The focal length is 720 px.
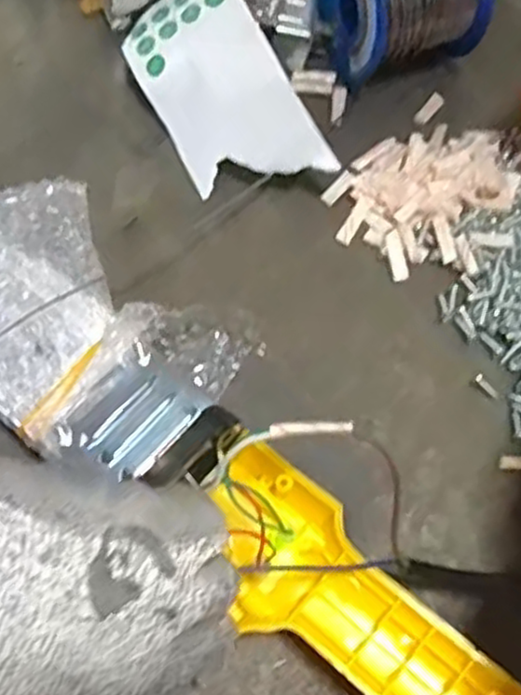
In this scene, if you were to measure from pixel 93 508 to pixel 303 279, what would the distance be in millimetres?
203

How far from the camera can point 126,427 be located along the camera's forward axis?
0.278 m

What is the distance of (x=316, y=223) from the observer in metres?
0.364

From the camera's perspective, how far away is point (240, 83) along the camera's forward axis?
0.352m

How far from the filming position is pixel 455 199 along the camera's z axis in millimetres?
366

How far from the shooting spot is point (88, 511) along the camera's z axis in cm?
17.0

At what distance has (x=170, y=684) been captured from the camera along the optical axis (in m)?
0.192

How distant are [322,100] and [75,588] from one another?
0.302 metres

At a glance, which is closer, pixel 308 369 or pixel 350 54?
pixel 308 369

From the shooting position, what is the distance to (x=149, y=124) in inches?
14.78

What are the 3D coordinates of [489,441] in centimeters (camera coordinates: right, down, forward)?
(10.2, 4.2, 32.7)

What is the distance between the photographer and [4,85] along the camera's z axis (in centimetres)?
37.4

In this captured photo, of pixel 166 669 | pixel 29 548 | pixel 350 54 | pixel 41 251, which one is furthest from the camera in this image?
pixel 350 54

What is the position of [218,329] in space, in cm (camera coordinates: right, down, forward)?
(-1.8, -0.7, 31.5)

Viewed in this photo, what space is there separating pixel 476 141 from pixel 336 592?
0.238 m

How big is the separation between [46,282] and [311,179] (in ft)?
0.466

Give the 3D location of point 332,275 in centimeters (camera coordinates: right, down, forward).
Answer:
(3.4, -3.3, 35.5)

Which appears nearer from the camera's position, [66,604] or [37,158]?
[66,604]

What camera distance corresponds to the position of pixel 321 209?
36.7 centimetres

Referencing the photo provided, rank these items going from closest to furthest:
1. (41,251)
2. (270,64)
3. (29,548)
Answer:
(29,548) < (41,251) < (270,64)

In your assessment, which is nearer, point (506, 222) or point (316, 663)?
point (316, 663)

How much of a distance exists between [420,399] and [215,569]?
0.540ft

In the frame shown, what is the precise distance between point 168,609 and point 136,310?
141 mm
